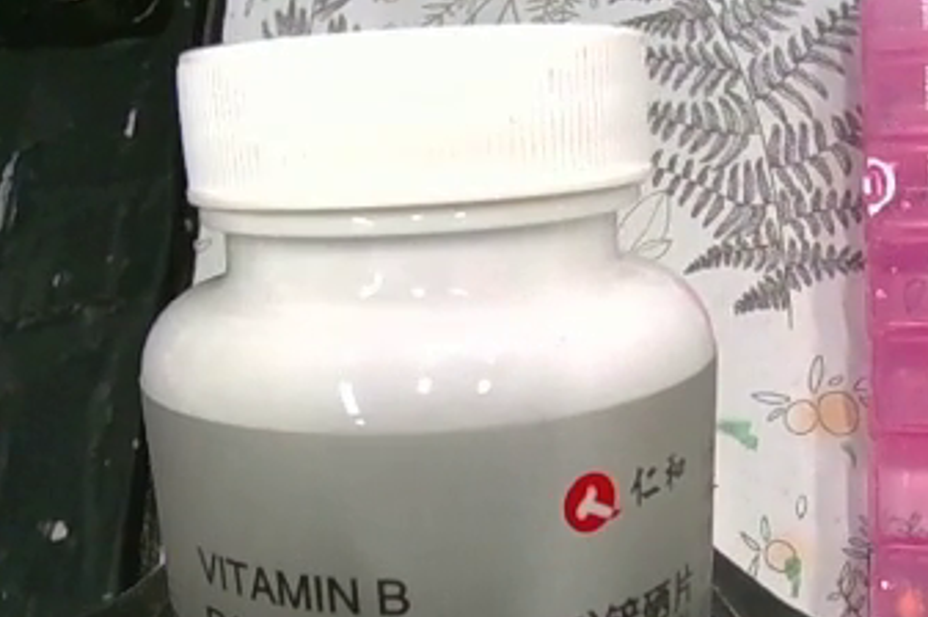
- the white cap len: 35 millimetres
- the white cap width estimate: 12 millimetres
